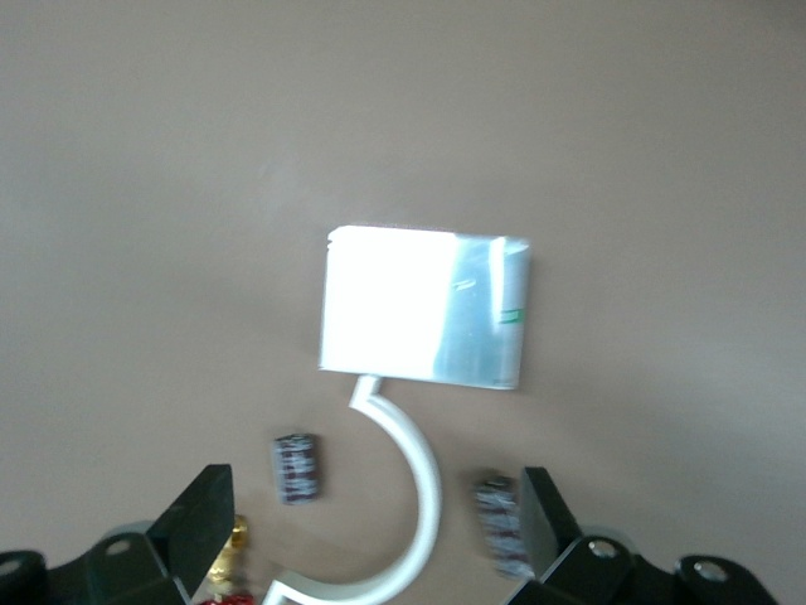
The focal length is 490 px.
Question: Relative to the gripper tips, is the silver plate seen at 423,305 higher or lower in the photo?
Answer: In the photo, the silver plate seen at 423,305 appears higher than the gripper tips.

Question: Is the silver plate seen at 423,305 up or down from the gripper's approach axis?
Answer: It's up.

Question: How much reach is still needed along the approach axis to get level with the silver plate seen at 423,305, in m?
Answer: It's 0.173 metres.

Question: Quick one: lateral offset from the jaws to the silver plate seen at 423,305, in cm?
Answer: From here, 2.1 centimetres right.

